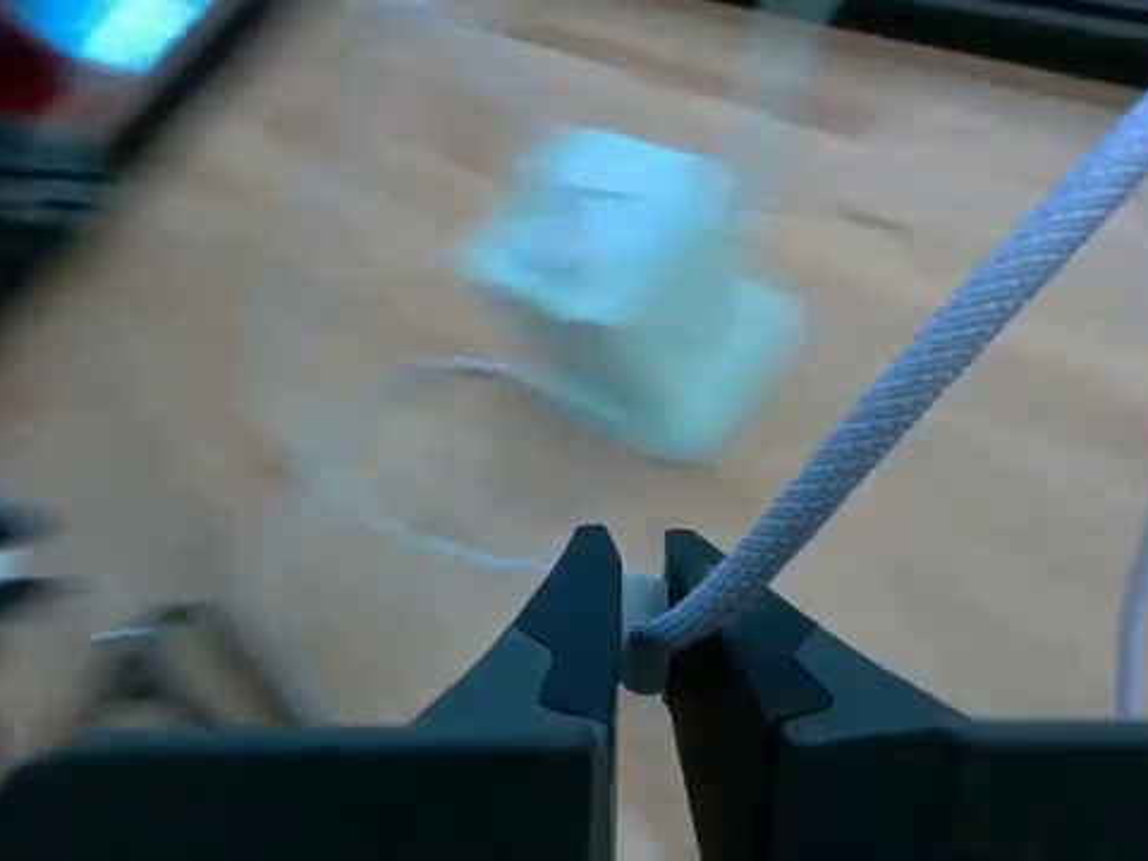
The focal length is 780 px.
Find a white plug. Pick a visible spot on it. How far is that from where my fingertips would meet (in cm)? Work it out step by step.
Where the fingertips would meet: at (645, 565), depth ≈ 10.9 cm
White plug: at (603, 254), depth ≈ 23.5 cm
Ahead = object depth - fingertip depth = 23.5 - 10.9 = 12.6 cm
Right of the fingertips ≈ 0.0 cm
Down from the fingertips ≈ -7.2 cm
Distance = √(ahead² + right² + down²) = √(12.6² + 0.0² + (-7.2)²) = 14.5 cm
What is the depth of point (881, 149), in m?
0.318
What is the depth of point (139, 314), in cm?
48.6
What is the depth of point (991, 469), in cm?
25.0
